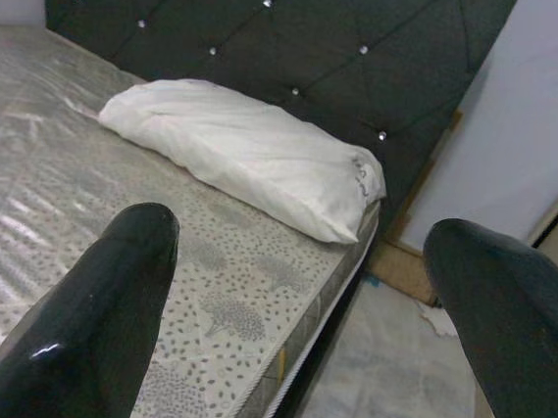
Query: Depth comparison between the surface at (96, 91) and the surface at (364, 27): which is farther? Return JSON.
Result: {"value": "surface at (96, 91)"}
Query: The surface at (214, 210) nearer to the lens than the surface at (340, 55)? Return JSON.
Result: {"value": true}
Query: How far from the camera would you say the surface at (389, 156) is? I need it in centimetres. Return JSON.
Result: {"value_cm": 108.4}
